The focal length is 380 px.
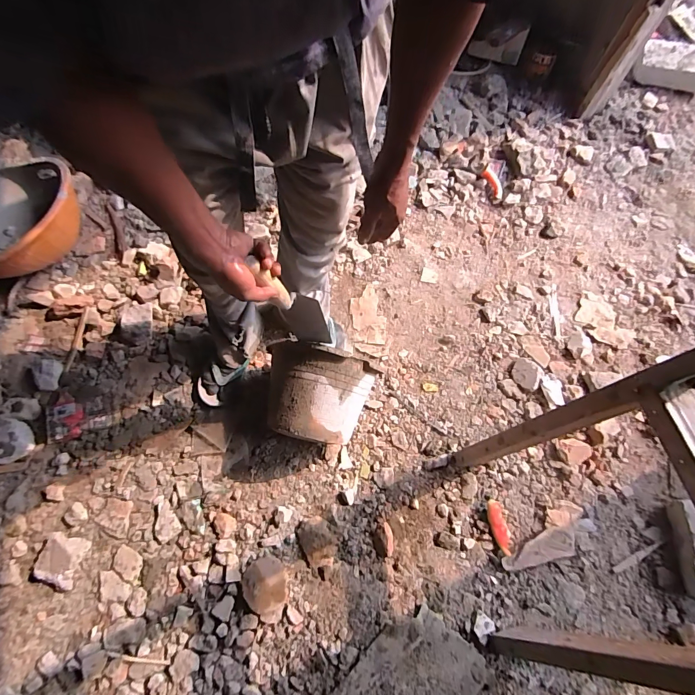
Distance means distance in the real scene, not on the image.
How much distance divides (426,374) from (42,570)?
97.0 cm

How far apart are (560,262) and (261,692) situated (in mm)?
1330

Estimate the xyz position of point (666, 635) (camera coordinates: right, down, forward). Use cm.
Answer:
(66.2, 59.7, 79.2)

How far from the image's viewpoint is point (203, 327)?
1072mm

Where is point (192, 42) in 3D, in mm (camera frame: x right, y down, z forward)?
(-117, -230, 288)

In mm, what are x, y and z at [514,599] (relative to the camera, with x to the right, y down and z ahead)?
(356, 537, 813)

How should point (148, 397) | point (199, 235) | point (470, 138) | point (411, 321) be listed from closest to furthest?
point (199, 235), point (148, 397), point (411, 321), point (470, 138)

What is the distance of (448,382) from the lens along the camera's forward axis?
104.3 cm

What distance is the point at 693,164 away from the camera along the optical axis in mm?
1333

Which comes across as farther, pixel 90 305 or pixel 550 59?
pixel 550 59

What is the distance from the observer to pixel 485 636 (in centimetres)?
77.5

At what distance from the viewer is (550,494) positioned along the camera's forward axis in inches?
35.63

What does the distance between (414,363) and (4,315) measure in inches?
45.55

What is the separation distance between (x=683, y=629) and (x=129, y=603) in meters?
1.151

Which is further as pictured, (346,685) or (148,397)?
(148,397)

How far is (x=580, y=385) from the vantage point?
1041mm

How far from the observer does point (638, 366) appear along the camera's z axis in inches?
42.04

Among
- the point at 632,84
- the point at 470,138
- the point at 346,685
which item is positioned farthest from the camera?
the point at 632,84

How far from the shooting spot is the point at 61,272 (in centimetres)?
114.1

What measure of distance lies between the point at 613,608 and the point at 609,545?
0.123 m

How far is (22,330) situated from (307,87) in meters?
1.069

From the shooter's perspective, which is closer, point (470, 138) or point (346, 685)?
point (346, 685)

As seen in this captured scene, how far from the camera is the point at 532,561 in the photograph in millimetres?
845
